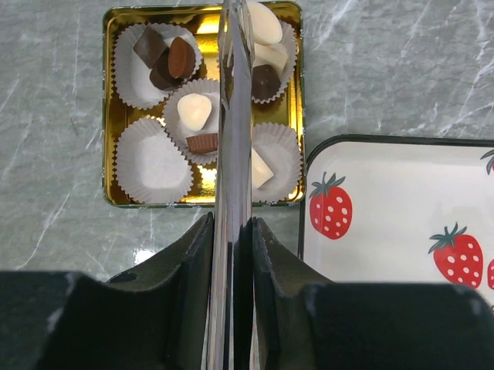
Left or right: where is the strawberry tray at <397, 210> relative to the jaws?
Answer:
My answer: right.
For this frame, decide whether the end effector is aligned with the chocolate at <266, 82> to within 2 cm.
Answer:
no
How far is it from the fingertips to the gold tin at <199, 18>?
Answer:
I'd put it at 21.7 cm.
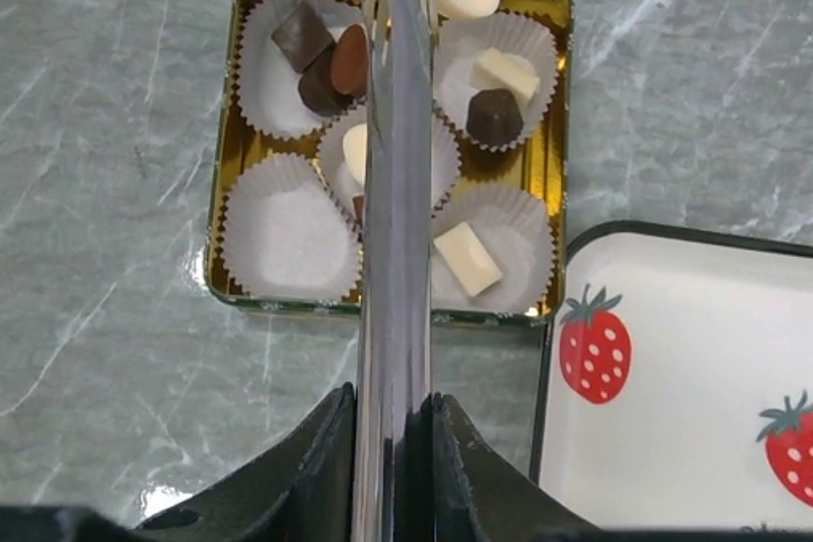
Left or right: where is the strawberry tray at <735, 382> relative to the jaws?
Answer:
My answer: right.
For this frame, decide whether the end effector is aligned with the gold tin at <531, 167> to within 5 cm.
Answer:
no
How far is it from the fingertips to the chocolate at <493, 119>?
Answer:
I'd put it at 22.6 cm.
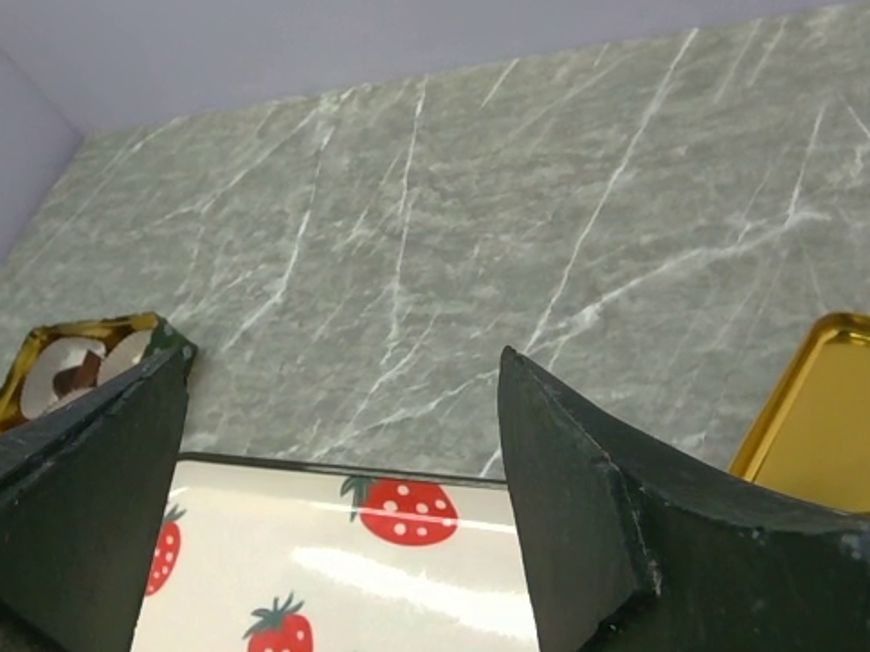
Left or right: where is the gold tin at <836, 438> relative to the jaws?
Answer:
My answer: right.
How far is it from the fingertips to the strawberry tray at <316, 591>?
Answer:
I'd put it at 32.9 cm.
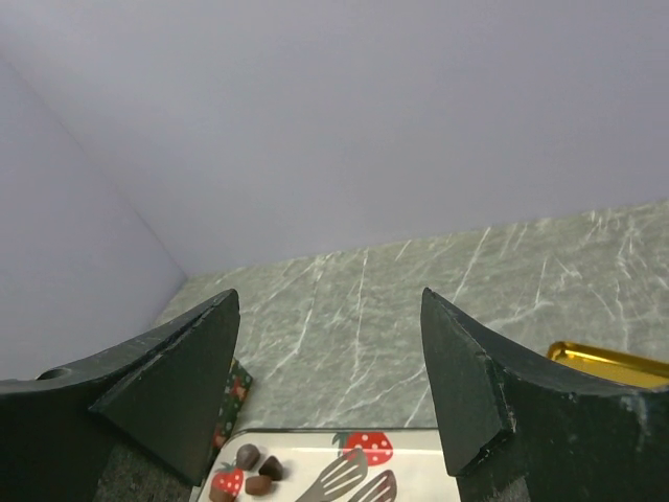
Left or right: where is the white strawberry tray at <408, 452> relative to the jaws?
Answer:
My answer: right.
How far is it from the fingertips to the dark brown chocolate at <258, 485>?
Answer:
I'd put it at 45.0 cm.
